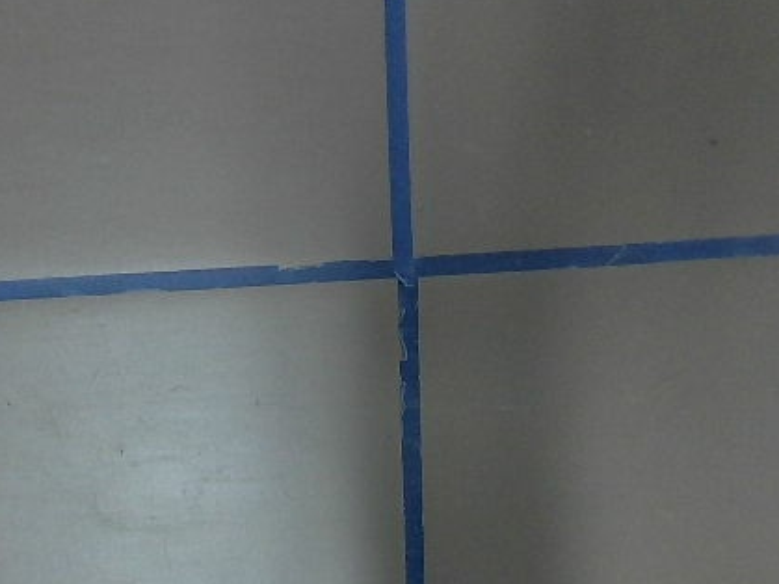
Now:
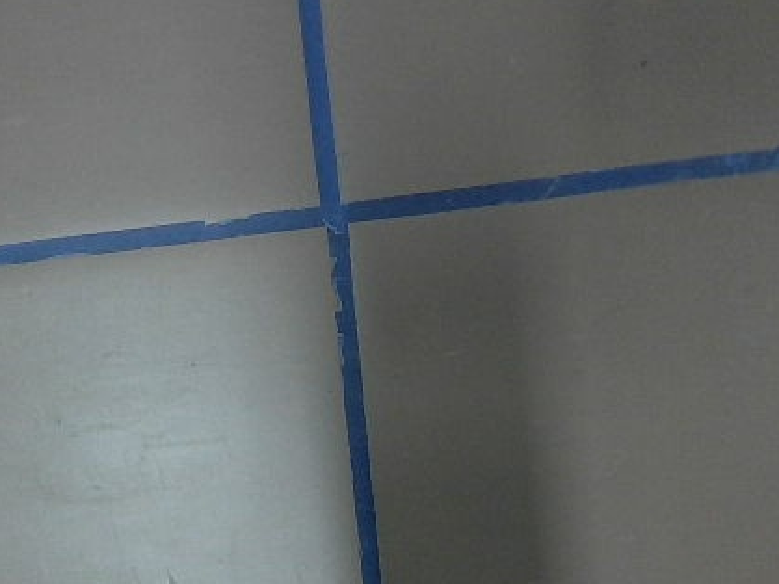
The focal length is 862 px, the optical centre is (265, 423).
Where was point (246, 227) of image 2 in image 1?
[319, 275]
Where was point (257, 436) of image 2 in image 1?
[315, 476]
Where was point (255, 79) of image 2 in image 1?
[339, 133]
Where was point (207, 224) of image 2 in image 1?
[281, 268]
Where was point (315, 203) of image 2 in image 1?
[387, 256]
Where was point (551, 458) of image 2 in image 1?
[599, 515]
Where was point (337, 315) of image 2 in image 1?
[401, 364]
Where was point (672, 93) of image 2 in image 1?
[738, 173]
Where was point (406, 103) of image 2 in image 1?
[483, 166]
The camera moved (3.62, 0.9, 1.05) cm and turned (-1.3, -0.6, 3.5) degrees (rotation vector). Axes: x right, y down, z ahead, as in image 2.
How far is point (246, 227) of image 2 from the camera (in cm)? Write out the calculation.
Match in image 1: (319, 275)
Lens distortion: small
Without the rotation = (319, 275) rotated by (1.3, 0.6, -3.5) degrees = (319, 251)
Parallax in x = 319 - 246 = 73 px
Pixels from centre = 319 - 265 = 54 px
Depth = (focal length * move right - pixels from centre * move ahead) / parallax = (862 * 3.62 - 54 * 1.05) / 73 = (3120.44 - 56.7) / 73 = 3063.74 / 73 = 42.0 cm
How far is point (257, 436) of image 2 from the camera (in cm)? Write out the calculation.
Match in image 1: (315, 476)
Lens distortion: small
Without the rotation = (315, 476) rotated by (1.3, 0.6, -3.5) degrees = (327, 453)
Parallax in x = 327 - 257 = 70 px
Pixels from centre = 327 - 265 = 62 px
Depth = (focal length * move right - pixels from centre * move ahead) / parallax = (862 * 3.62 - 62 * 1.05) / 70 = (3120.44 - 65.1) / 70 = 3055.34 / 70 = 43.6 cm
